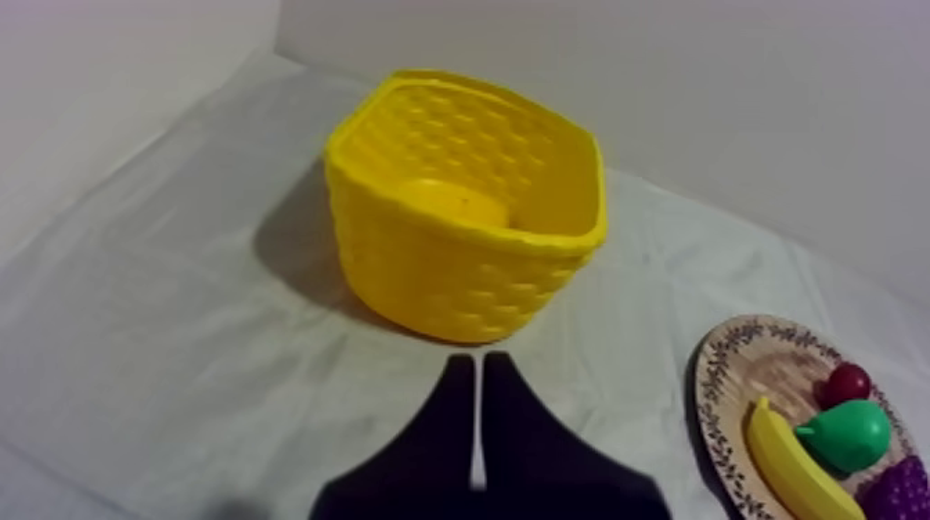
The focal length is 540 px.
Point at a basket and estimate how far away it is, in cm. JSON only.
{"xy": [467, 172], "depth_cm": 52.8}
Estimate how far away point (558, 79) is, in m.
0.644
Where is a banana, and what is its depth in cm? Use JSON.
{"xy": [811, 495], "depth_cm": 31.3}
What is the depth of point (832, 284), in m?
0.657
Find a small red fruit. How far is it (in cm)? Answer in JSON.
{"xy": [847, 387], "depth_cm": 41.7}
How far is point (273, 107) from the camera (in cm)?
57.2
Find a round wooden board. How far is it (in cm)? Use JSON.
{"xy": [763, 356], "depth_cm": 46.9}
